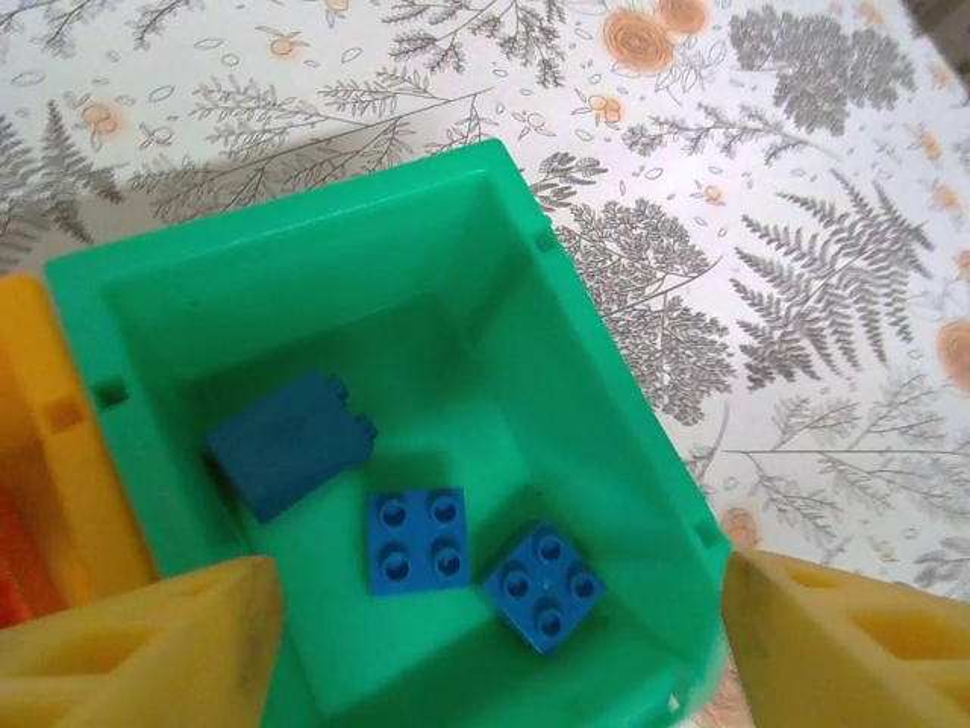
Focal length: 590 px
Coming at the blue square brick near (543,587) from the side opposite the blue lego near (281,448): is that the right or left in the camera image?
(1) left
(2) right
2
From the camera's view, which side of the blue square brick near (543,587) should I push, right or left, to slide it away from the blue lego near (281,448)?
(1) right
(2) left
2
If you stood opposite the camera facing the lens, which side is the orange-yellow bin near (58,476) on, right or left?
(1) right
(2) left
1
